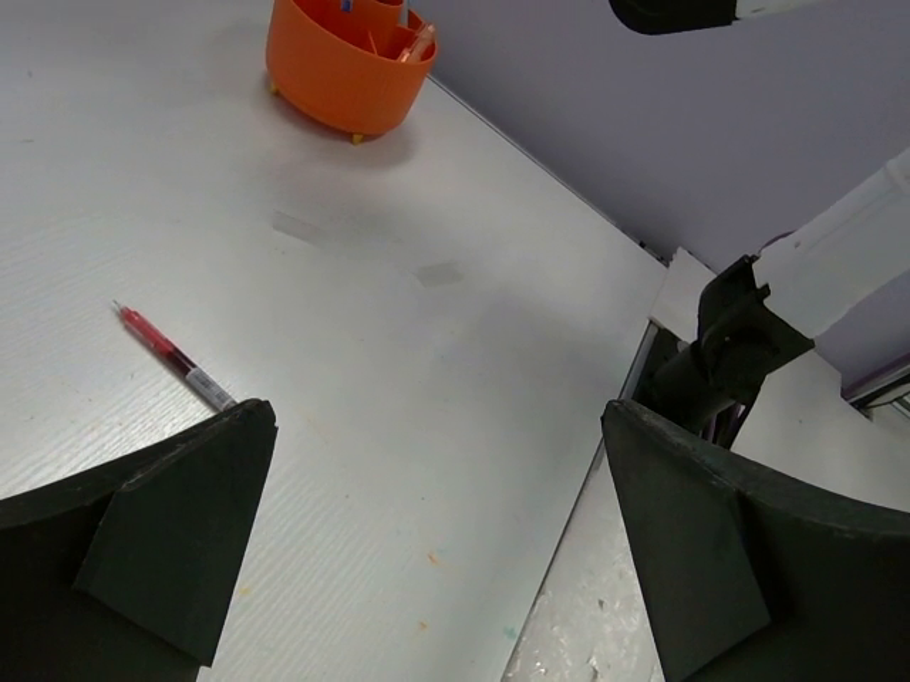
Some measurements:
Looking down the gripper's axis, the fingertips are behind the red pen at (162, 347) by 125 mm.
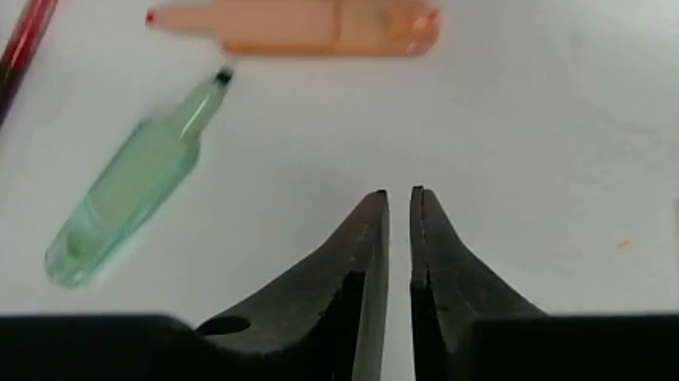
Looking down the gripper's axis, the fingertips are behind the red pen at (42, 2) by 124 mm.
